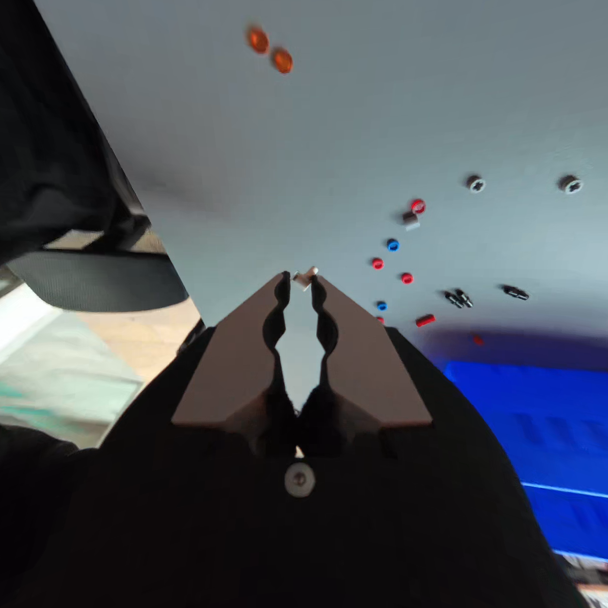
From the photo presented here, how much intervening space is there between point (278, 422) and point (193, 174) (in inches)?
7.29

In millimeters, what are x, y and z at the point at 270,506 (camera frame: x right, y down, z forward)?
(-6, 36, 46)

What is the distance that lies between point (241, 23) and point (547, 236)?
7.94 inches

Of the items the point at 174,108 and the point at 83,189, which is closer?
the point at 174,108

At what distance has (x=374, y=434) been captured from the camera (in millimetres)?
62

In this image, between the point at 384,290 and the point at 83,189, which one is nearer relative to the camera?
the point at 384,290

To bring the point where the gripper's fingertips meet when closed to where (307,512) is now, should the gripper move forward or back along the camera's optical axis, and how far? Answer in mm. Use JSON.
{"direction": "back", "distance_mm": 107}

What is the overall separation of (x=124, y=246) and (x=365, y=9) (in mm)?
430

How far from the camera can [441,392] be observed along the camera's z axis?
0.233 feet

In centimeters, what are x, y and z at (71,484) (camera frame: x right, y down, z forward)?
(-12.6, 9.8, 13.9)

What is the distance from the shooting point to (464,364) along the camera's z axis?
0.241 metres

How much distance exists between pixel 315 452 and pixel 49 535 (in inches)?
5.93

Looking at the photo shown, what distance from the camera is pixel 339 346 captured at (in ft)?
0.284

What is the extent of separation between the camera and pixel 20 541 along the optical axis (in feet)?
0.365

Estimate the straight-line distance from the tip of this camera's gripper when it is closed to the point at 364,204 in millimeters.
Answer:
62

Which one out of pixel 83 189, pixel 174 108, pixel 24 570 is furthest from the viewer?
pixel 83 189

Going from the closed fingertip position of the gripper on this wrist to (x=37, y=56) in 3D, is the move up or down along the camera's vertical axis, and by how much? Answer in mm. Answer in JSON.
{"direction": "up", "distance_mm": 177}

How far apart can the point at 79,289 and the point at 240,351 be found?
1.167 feet

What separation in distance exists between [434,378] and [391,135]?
0.127m

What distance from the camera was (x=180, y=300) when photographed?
31.6 centimetres

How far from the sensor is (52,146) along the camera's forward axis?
23.1 centimetres

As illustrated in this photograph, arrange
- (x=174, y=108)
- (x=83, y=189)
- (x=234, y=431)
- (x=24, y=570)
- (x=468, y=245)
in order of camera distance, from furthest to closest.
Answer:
(x=83, y=189) → (x=468, y=245) → (x=174, y=108) → (x=24, y=570) → (x=234, y=431)

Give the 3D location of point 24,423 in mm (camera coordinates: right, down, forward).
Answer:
(-3570, 1533, 3262)

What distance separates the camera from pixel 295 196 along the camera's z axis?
0.537 feet

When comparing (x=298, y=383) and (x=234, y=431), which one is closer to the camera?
(x=234, y=431)

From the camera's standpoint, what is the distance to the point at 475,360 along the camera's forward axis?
0.242 metres

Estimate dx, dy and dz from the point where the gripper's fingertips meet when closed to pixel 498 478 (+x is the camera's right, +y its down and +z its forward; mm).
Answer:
(41, 51, -99)
